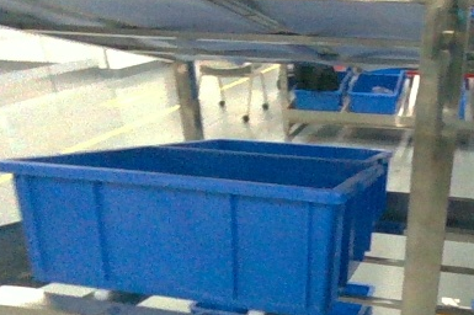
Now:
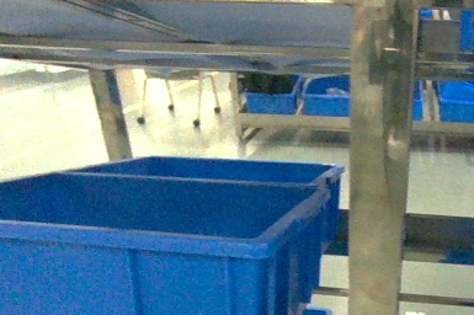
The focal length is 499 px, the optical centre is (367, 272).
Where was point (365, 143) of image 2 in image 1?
[427, 104]
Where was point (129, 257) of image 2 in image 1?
[230, 201]
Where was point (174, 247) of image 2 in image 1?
[267, 193]
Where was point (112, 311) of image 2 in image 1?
[212, 246]
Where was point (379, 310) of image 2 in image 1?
[430, 239]
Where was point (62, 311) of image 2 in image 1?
[172, 246]
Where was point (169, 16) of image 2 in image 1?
[279, 11]
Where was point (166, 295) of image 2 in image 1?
[257, 234]
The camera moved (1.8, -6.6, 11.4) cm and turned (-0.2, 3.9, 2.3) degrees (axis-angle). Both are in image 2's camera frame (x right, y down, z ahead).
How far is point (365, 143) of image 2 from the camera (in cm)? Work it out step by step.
Match in image 1: (427, 104)
Lens distortion: small
With the camera's turn undone = (427, 104) rotated by (0.2, -3.9, -2.3) degrees = (386, 101)
Shift in y = 101 - 143 = -42 px
Pixels from centre = 101 - 272 = -171 px
Depth = (focal length * move down - pixels from centre * move ahead) / shift = (499 * (-6.6) - (-171) * 11.4) / (-42) = (-3293.4 - (-1949.4)) / (-42) = -1344 / (-42) = 32.0 cm
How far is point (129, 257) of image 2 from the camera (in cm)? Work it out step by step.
Match in image 1: (230, 201)
Lens distortion: small
With the camera's turn undone = (230, 201) rotated by (0.2, -3.9, -2.3) degrees = (190, 204)
Shift in x = 190 - 129 = 61 px
Pixels from centre = 190 - 367 = -177 px
Depth = (focal length * move right - pixels from centre * move ahead) / shift = (499 * 1.8 - (-177) * 11.4) / 61 = (898.2 - (-2017.8)) / 61 = 2916 / 61 = 47.8 cm
